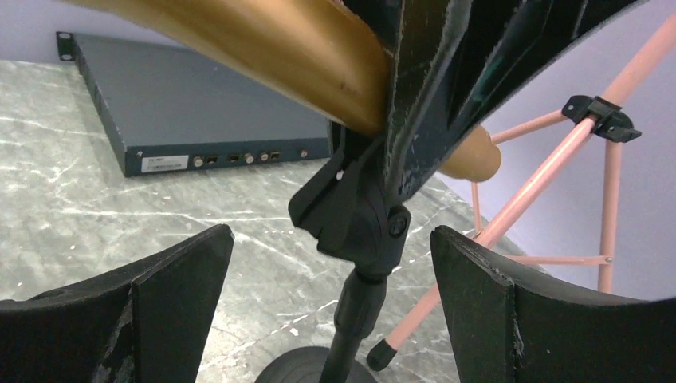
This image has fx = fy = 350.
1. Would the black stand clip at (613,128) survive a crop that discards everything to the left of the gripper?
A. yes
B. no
A
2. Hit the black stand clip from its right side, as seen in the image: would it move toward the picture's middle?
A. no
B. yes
B
